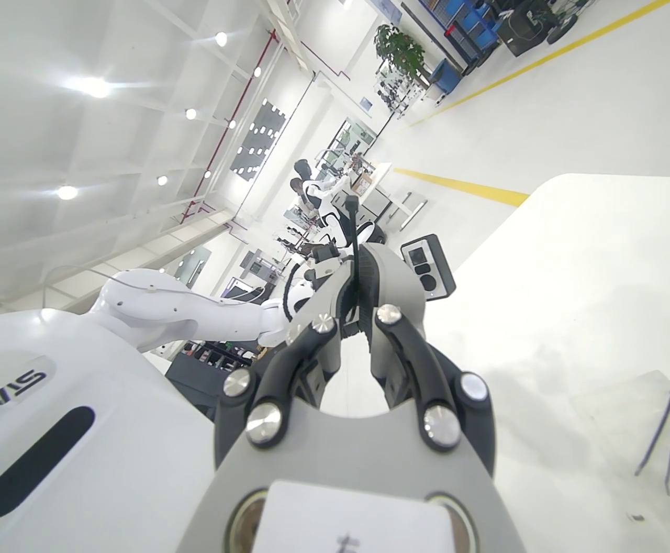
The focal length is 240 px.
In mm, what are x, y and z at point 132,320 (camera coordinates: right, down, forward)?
(-350, 97, 367)

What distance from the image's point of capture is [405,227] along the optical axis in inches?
112.00

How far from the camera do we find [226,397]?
2.61 inches

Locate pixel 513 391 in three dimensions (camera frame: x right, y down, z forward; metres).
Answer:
(0.255, 0.214, 0.375)

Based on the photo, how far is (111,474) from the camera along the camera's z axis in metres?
0.209

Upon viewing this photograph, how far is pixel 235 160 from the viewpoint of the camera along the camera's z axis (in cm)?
642.6

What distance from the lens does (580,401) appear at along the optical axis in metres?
0.307

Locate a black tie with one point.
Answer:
[355,247]

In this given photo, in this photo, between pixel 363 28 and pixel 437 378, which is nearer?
pixel 437 378

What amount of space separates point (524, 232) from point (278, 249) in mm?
6767

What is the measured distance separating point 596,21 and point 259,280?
684.0 cm

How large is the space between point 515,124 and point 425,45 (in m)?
3.401

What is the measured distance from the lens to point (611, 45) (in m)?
1.667

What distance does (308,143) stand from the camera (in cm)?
646.8

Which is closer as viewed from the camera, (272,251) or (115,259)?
(115,259)

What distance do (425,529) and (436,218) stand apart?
2.486 meters

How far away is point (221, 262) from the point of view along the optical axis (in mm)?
6494

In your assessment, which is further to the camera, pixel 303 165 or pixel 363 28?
pixel 363 28
